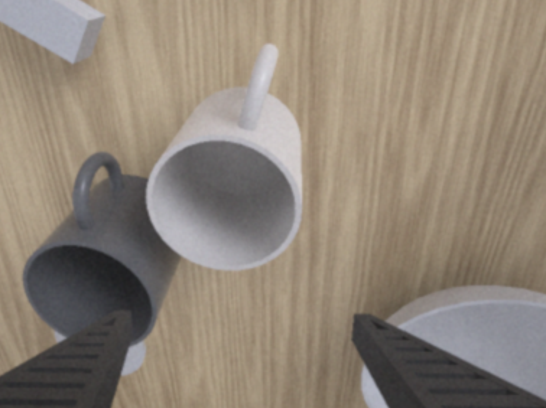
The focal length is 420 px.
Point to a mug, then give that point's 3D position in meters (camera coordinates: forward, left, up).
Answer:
[230,180], at (0.300, 0.032, 0.017)

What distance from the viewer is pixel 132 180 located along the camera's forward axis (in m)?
0.298

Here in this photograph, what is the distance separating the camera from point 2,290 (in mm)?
378

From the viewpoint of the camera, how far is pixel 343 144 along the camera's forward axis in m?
0.288

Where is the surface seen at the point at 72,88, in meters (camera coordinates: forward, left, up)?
(0.274, 0.141, 0.082)

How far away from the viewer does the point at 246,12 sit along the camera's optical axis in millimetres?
247

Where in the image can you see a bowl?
(522, 346)

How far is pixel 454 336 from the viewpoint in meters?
0.361

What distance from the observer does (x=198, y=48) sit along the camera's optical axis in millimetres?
258

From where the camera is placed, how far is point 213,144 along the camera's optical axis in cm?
28.7

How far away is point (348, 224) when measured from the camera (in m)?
0.318

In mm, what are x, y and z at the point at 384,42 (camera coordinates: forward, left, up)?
(255, -63, 95)

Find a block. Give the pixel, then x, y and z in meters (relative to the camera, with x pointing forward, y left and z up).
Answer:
[41,10], at (0.225, 0.137, 0.115)
